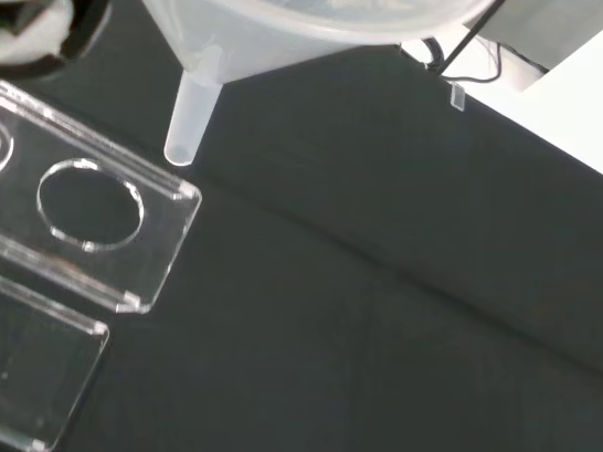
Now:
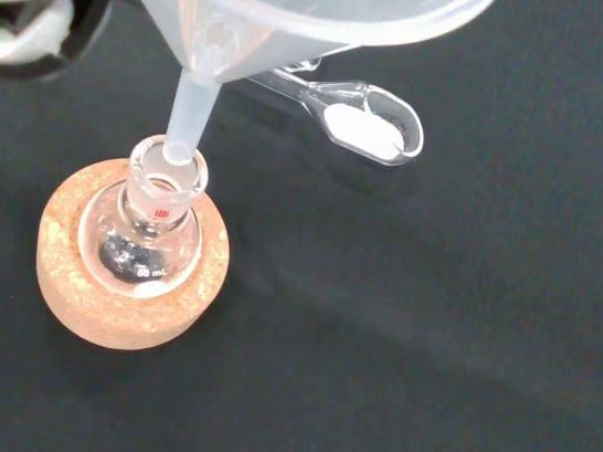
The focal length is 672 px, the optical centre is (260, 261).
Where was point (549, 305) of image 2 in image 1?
out of view
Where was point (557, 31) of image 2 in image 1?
[303, 372]
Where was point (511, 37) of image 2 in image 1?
[258, 384]
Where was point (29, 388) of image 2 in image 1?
out of view
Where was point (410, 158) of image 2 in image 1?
out of view
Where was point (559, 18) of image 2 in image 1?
[307, 357]
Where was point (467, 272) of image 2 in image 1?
out of view
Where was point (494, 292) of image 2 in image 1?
out of view
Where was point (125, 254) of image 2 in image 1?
out of view
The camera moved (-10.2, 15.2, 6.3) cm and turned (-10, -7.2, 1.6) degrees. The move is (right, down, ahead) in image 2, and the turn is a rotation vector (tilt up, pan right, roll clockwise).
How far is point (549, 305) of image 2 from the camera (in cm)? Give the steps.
Match in image 1: out of view, so can't triangulate
Depth by eye ≈ 38.1 cm
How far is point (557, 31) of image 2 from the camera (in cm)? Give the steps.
Match in image 1: (303, 372)
Lens distortion: small
Corrected for the turn = (303, 372) rotated by (10, 7.2, -1.6) degrees = (389, 252)
Shift in y = 252 − 31 = 221 px
Pixels from centre = 252 − 261 = -9 px
Depth = (focal length × move down − pixels from centre × move ahead) / shift = (672 × 15.2 − (-9) × 6.3) / 221 = (10214.4 − (-56.7)) / 221 = 10271.1 / 221 = 46.5 cm
